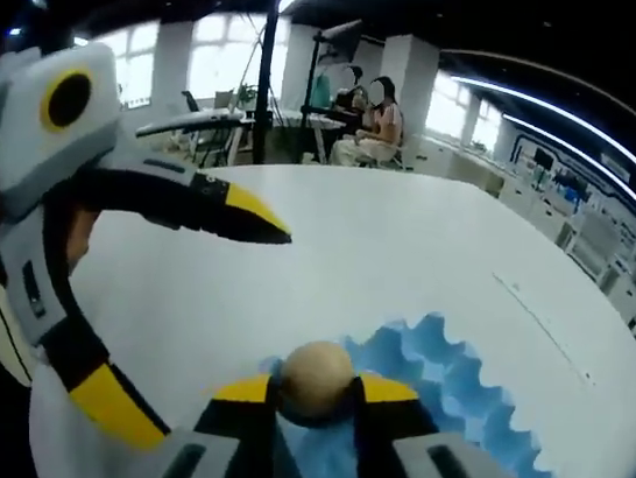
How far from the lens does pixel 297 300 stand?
0.208 metres

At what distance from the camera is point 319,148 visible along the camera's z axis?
1995mm

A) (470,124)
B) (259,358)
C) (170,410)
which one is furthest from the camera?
(470,124)

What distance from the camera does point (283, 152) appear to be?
1.994 metres

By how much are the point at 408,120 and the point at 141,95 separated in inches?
174.68

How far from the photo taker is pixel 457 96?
4182 mm

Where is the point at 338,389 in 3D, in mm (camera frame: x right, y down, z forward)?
(10, 71, 100)

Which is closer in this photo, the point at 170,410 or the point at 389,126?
the point at 170,410

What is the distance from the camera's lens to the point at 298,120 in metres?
1.833

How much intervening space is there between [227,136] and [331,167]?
5.280 feet

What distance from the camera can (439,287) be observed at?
254 millimetres

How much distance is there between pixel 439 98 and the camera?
163.75 inches

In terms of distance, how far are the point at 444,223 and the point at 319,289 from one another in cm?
31.8

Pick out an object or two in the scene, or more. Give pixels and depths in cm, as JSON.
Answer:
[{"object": "blue egg tray", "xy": [452, 413], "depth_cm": 10.2}]

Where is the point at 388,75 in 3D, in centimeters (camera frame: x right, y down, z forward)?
(117.5, -279.9, 333.3)

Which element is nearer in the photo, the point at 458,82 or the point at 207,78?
the point at 207,78

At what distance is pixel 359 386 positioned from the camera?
0.095 metres

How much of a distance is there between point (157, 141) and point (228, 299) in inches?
156.31
